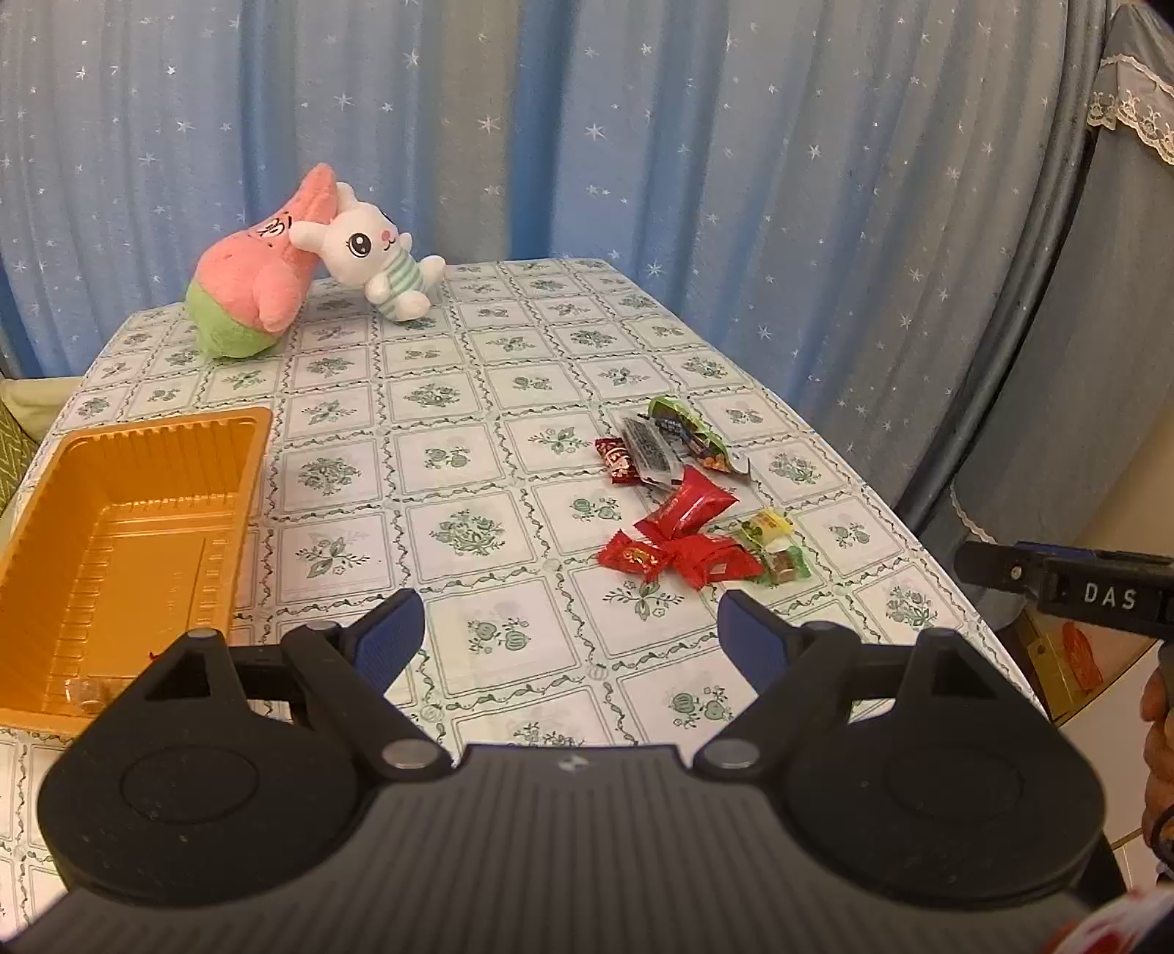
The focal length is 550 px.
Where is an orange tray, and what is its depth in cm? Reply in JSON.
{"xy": [124, 551], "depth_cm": 32.3}
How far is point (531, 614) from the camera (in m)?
0.346
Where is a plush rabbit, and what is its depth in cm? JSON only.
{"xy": [360, 246], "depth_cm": 54.8}
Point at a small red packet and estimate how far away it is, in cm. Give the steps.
Pixel: (698, 498)
Endpoints: (660, 542), (712, 482)
Size in pixels = sqrt((712 - 660)^2 + (542 - 482)^2) = 79 px
Physical size ≈ 5.9 cm
Depth = focal length * physical size / size in pixels = 550 * 5.9 / 79 = 41.1 cm
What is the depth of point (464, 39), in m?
0.602
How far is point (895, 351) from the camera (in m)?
1.122
